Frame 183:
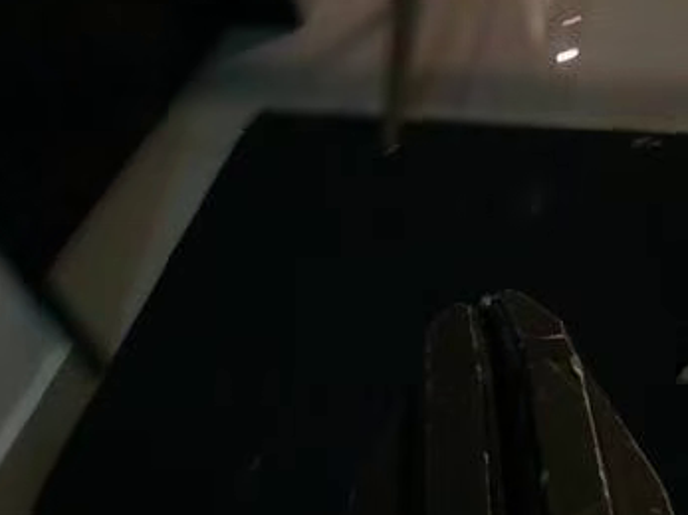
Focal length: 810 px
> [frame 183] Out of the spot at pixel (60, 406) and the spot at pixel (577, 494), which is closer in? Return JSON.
{"estimate": "spot at pixel (577, 494)"}
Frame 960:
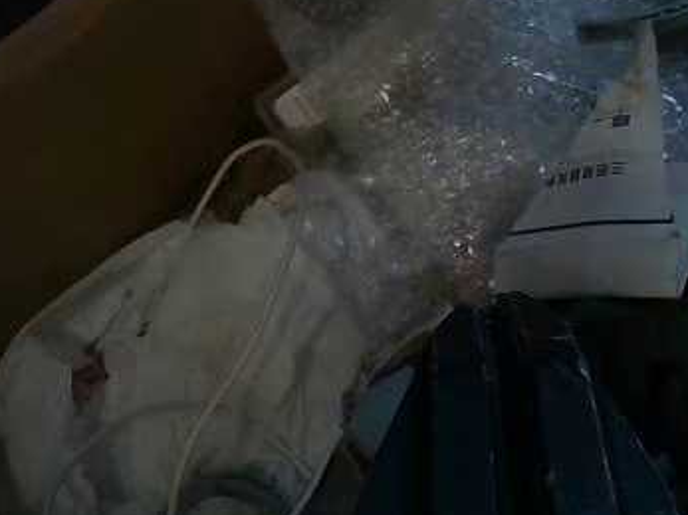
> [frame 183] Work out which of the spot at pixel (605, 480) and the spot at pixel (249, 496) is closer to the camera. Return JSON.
{"estimate": "spot at pixel (605, 480)"}
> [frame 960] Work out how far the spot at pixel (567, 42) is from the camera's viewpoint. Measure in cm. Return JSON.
{"estimate_cm": 30.8}
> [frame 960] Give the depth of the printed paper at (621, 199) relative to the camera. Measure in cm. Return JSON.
{"estimate_cm": 26.3}
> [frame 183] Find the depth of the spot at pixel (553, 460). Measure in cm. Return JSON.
{"estimate_cm": 7.2}
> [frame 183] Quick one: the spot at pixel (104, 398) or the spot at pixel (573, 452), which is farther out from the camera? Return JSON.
{"estimate": "spot at pixel (104, 398)"}
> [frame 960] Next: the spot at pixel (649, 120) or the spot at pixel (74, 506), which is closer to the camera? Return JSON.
{"estimate": "spot at pixel (649, 120)"}
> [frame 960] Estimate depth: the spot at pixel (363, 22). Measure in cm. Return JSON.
{"estimate_cm": 32.6}
